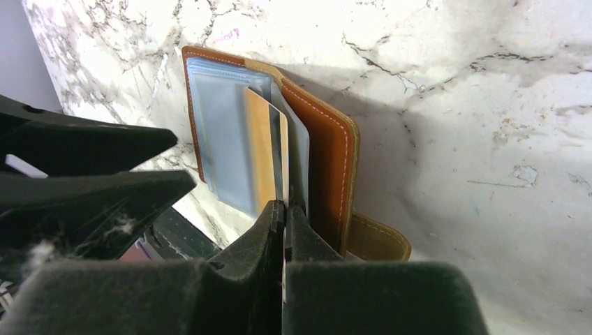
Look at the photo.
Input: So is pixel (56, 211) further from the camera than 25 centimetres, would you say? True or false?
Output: false
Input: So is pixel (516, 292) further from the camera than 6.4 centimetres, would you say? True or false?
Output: true
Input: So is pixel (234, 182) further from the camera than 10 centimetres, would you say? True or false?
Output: true
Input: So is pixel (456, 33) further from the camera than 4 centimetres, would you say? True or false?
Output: true
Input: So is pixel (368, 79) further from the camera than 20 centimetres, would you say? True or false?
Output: false
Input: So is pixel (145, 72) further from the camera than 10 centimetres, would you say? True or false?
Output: true
